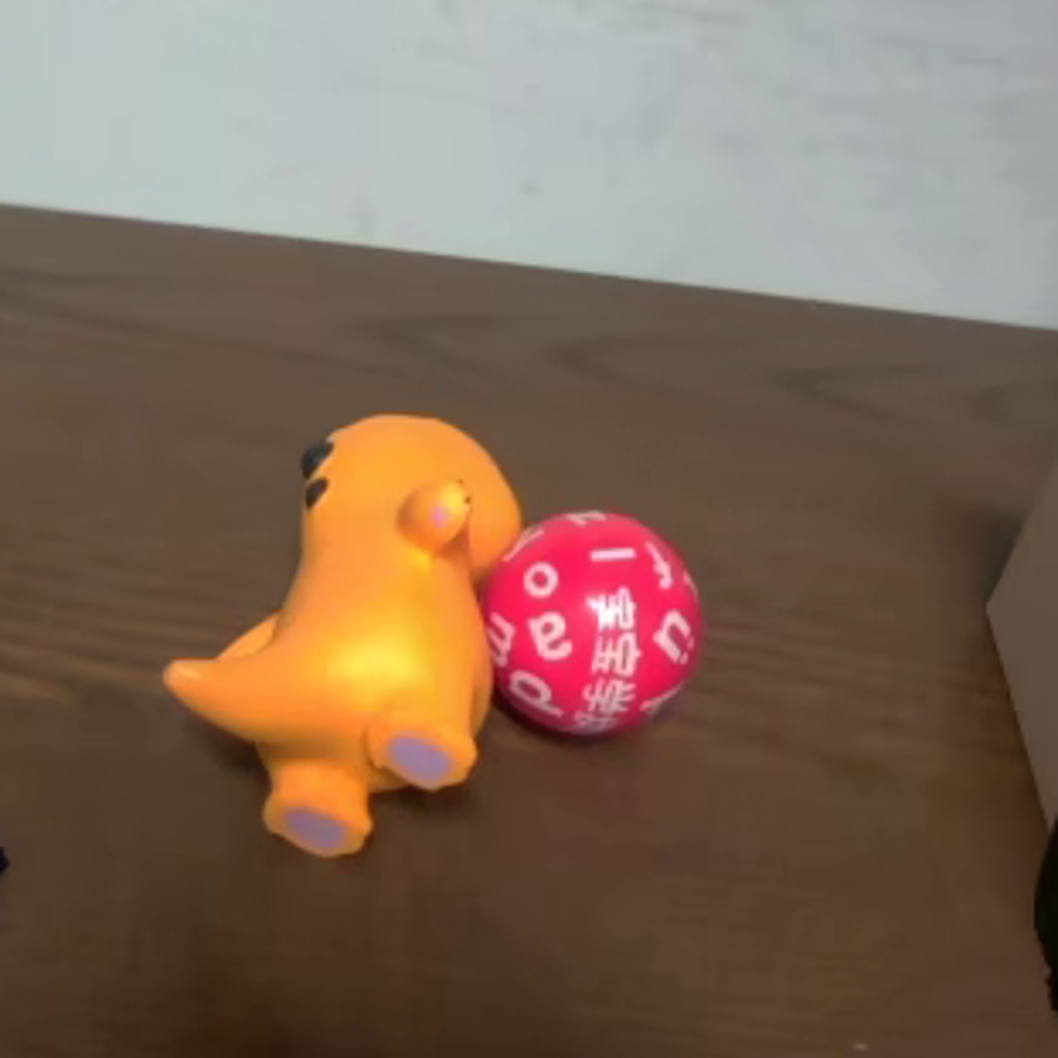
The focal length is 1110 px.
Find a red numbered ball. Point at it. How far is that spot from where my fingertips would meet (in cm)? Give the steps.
Where the fingertips would meet: pixel (489, 847), depth ≈ 9.5 cm
Red numbered ball: pixel (593, 603), depth ≈ 29.1 cm
Forward = object depth - fingertip depth = 29.1 - 9.5 = 19.6 cm
Right of the fingertips ≈ 2.5 cm
Down from the fingertips ≈ 0.5 cm
Straight-line distance = √(forward² + right² + down²) = √(19.6² + 2.5² + 0.5²) = 19.8 cm
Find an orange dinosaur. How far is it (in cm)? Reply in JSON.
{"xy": [348, 685], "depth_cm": 25.3}
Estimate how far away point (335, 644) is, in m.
0.258
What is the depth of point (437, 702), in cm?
25.8
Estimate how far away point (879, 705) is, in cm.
35.3
